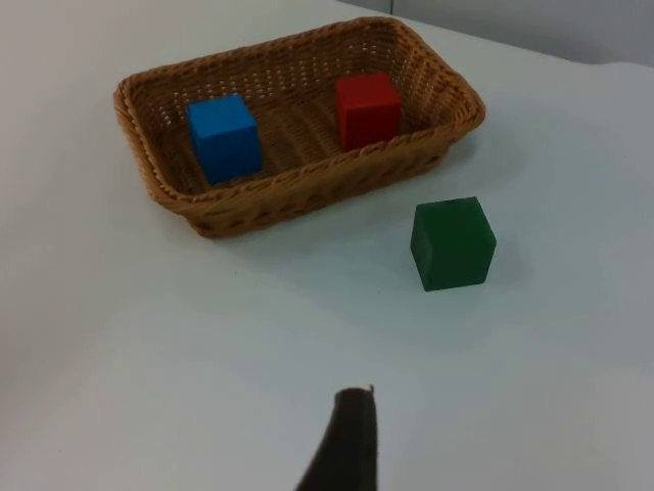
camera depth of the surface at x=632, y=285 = 0.49 m.
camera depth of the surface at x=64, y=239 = 0.52 m.
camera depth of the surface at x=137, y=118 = 0.52 m.
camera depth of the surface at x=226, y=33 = 0.73 m.
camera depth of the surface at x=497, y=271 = 0.50 m.
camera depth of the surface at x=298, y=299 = 0.48 m.
